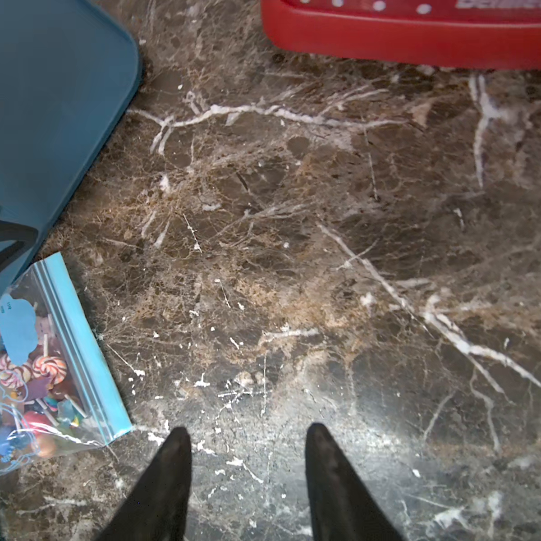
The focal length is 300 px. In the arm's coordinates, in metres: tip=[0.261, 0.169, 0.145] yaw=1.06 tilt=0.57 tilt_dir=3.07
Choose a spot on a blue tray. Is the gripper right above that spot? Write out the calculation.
Blue tray: at (46, 53)
Going straight down, the gripper lands at: (297, 351)
Error right in the image ≈ -0.232 m
Error up in the image ≈ 0.248 m
Image right, in the arm's axes = (cos(yaw), sin(yaw)) = (cos(1.06), sin(1.06)) = (0.489, 0.872)
Image up, in the arm's axes = (-sin(yaw), cos(yaw)) = (-0.872, 0.489)
Move = error right × image right + error up × image up = -0.232 × (0.489, 0.872) + 0.248 × (-0.872, 0.489) = (-0.330, -0.081) m
Target = tip + move = (0.261, 0.169) + (-0.330, -0.081) = (-0.069, 0.088) m
Distance to move = √((-0.330)² + (-0.081)²) = 0.340 m
Lined up (within 0.02 m)? 0.340 ≥ 0.02, so no
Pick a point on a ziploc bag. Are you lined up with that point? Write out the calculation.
Ziploc bag: at (40, 397)
Going straight down, the gripper lands at: (297, 351)
Error right in the image ≈ -0.216 m
Error up in the image ≈ -0.044 m
Image right, in the arm's axes = (cos(yaw), sin(yaw)) = (cos(1.06), sin(1.06)) = (0.489, 0.872)
Image up, in the arm's axes = (-sin(yaw), cos(yaw)) = (-0.872, 0.489)
Move = error right × image right + error up × image up = -0.216 × (0.489, 0.872) + (-0.044) × (-0.872, 0.489) = (-0.067, -0.210) m
Target = tip + move = (0.261, 0.169) + (-0.067, -0.210) = (0.194, -0.041) m
Distance to move = √((-0.067)² + (-0.210)²) = 0.220 m
Lined up (within 0.02 m)? 0.220 ≥ 0.02, so no
